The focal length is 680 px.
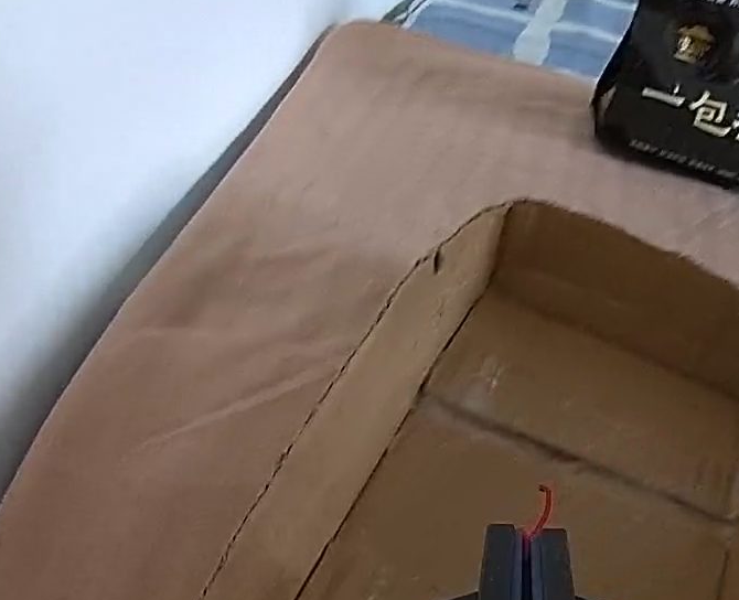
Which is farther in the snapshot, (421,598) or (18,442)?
(18,442)

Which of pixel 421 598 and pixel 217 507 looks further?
pixel 217 507

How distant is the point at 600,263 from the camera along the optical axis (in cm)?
31.1

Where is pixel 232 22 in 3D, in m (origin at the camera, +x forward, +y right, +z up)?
(0.410, -0.095, 0.178)

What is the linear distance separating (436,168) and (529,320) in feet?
0.490

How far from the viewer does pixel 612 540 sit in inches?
9.88

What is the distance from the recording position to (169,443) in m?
0.281

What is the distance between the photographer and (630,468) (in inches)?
10.87

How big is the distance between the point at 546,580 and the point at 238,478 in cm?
19.8

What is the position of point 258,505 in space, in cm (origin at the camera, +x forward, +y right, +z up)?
(19.9, -3.5, -6.1)

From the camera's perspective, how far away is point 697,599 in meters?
0.231

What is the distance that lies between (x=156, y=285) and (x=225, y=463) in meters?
0.116

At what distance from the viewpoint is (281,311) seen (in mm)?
340

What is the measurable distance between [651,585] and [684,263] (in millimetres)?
146

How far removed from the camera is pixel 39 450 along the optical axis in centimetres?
27.2

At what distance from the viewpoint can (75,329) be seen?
0.338 meters

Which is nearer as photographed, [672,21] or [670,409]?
[670,409]

